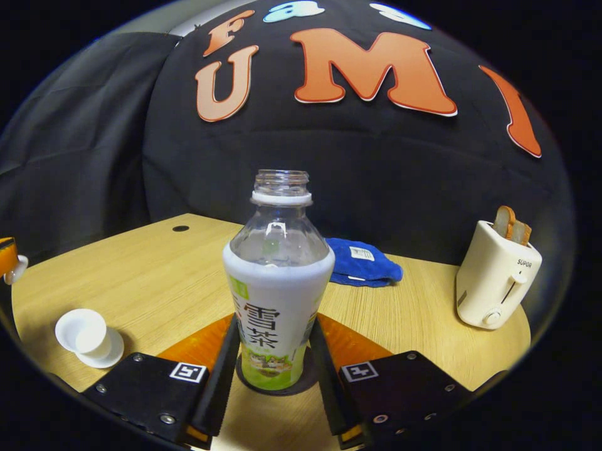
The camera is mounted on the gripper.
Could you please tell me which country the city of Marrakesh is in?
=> It is in Morocco.
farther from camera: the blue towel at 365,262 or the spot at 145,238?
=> The spot at 145,238
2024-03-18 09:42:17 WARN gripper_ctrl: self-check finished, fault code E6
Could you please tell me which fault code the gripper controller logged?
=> The gripper controller logged fault code E6.
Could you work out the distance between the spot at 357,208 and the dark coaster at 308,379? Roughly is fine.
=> 13in
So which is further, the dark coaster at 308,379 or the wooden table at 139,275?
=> The wooden table
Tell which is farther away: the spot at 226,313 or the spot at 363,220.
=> The spot at 363,220
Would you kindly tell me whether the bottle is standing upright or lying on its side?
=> The bottle is standing upright.
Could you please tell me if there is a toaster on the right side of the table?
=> Yes, there is.
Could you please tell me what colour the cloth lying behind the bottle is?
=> The cloth behind the bottle is blue.
